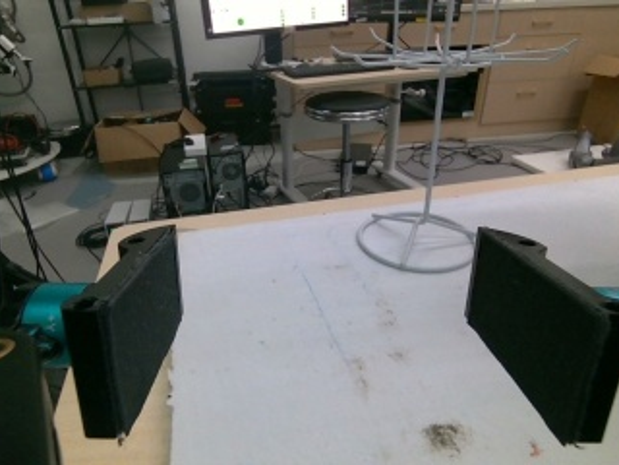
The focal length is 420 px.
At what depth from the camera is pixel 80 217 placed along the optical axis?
1.991 metres

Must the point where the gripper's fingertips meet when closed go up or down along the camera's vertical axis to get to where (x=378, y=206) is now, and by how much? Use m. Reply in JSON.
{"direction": "up", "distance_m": 0.045}

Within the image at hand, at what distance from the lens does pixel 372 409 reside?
11.86 inches

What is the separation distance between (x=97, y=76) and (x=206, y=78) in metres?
0.727

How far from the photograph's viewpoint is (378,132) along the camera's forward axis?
2.832 meters

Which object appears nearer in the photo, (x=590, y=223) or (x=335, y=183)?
(x=590, y=223)

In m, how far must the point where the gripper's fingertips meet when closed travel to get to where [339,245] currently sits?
0.390

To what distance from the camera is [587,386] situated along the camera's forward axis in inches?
2.70

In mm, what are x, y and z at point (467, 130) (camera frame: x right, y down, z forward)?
(1101, -714, 3012)

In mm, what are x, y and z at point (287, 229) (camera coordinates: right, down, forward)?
(-29, -4, 540)

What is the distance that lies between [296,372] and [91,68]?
306.2 centimetres

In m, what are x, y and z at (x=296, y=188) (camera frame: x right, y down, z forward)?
(-0.072, -0.235, 2.274)

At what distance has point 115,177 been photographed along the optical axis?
8.085 feet

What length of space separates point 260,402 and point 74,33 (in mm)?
3247

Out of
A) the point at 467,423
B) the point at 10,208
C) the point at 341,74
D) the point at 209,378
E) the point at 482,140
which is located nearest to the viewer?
the point at 467,423

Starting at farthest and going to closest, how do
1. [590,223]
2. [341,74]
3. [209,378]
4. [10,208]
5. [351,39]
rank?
[351,39] > [10,208] > [341,74] > [590,223] > [209,378]

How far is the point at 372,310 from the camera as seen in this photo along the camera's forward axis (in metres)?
0.396

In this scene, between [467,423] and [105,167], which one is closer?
[467,423]

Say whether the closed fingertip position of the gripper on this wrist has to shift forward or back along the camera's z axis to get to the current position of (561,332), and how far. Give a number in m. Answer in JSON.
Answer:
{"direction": "back", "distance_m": 0.040}

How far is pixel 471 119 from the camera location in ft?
9.766

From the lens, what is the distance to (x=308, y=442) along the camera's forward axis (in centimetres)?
27.8

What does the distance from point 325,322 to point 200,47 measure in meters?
2.996

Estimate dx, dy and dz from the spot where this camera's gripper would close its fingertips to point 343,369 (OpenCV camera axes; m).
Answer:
(0.024, 0.101, 0.221)

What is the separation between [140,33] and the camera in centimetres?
283.9

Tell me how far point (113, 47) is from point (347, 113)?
222.1cm

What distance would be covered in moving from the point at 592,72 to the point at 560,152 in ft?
1.799

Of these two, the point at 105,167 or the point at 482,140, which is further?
the point at 482,140
